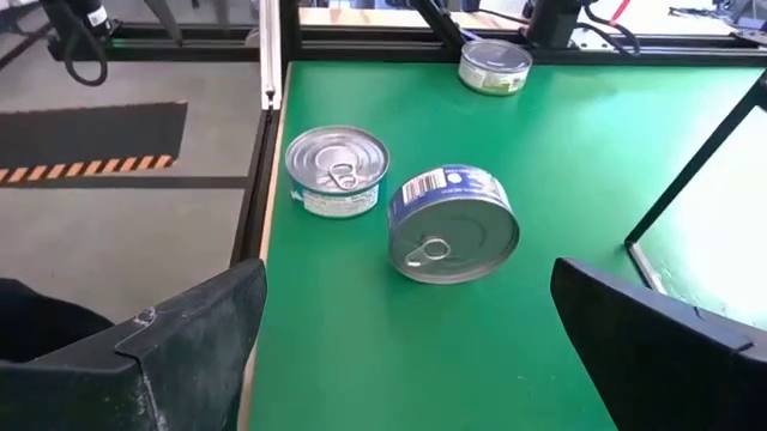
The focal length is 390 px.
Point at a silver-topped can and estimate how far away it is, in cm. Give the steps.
Position in the image: (337, 156)
Edge pixels: (289, 171), (386, 171)
Span in pixels = 386 - 289 = 97 px
Physical span ~ 7.8 cm
Distance from the camera = focal length * physical span / span in pixels = 390 * 7.8 / 97 = 31.4 cm
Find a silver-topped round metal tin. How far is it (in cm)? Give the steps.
Position in the image: (494, 67)
Edge pixels: (461, 62), (527, 71)
Span in pixels = sqrt((527 - 461)**2 + (71 - 62)**2) = 67 px
Physical span ~ 8.0 cm
Distance from the camera = focal length * physical span / span in pixels = 390 * 8.0 / 67 = 46.6 cm
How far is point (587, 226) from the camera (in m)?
0.34
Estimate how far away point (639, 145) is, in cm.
42.1
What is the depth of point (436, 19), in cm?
48.3
